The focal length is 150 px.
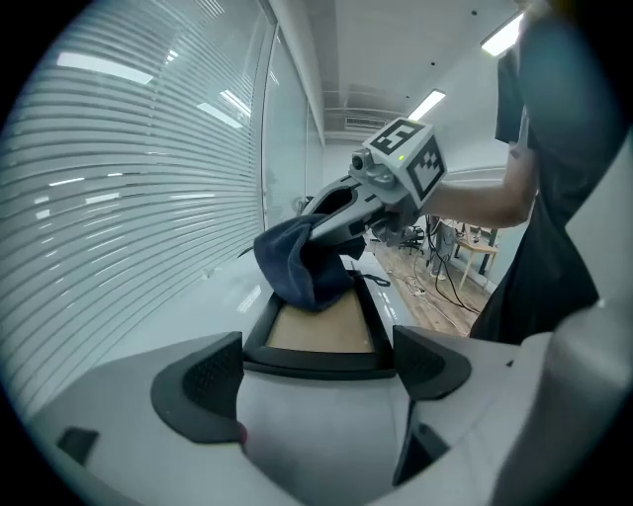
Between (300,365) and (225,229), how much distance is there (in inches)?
19.89

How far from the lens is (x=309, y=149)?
1.503 metres

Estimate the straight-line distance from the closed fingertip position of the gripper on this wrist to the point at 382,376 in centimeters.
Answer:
5.5

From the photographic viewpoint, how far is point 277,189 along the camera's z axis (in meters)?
0.836

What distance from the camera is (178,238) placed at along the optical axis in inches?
11.38

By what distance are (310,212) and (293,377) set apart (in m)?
0.180

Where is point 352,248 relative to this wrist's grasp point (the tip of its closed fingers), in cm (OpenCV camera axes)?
(4.2, -6.0, 9.9)

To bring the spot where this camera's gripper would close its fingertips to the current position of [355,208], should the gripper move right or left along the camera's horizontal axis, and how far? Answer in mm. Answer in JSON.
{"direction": "right", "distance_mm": 33}

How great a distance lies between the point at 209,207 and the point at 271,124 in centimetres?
60.2

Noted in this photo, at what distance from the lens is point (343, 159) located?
277.0 cm

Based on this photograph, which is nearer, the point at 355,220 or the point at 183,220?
the point at 355,220

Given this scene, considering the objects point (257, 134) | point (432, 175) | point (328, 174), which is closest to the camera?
point (432, 175)

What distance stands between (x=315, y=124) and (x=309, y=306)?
2300 millimetres

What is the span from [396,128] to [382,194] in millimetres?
77

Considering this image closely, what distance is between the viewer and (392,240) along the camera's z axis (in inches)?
8.17

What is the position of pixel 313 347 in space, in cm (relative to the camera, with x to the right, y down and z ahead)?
(-0.4, 7.5, 10.8)

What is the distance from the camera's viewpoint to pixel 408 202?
0.436 ft

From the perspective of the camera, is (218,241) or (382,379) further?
(218,241)

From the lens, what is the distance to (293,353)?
10.1cm

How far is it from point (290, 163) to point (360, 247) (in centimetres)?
105.0

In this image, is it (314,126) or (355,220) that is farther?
(314,126)

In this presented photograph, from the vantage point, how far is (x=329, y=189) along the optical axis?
19.9 centimetres

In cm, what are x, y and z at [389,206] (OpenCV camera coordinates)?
(7.0, -4.7, 13.4)

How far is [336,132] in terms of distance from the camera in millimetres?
2430

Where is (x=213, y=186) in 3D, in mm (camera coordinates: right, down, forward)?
(-319, -206, 380)

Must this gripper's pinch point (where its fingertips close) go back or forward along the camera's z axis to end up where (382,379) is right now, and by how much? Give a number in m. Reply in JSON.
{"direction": "back", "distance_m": 0.033}

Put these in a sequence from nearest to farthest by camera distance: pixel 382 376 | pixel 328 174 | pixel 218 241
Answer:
1. pixel 382 376
2. pixel 218 241
3. pixel 328 174
